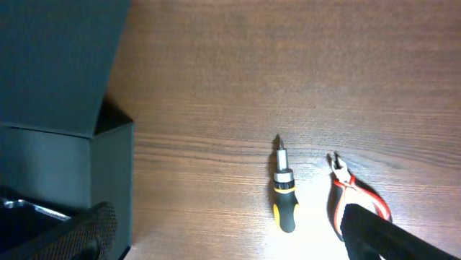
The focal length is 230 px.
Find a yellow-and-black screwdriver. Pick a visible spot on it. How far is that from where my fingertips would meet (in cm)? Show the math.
Where the fingertips would meet: at (227, 215), depth ≈ 9.5 cm
Yellow-and-black screwdriver: at (285, 206), depth ≈ 26.6 cm
Forward = object depth − fingertip depth = 26.6 − 9.5 = 17.1 cm
Right of the fingertips ≈ 6.5 cm
Down from the fingertips ≈ 5.3 cm
Total distance = √(forward² + right² + down²) = √(17.1² + 6.5² + 5.3²) = 19.0 cm
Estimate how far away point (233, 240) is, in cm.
31.0
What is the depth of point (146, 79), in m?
0.269
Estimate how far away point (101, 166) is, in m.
0.227
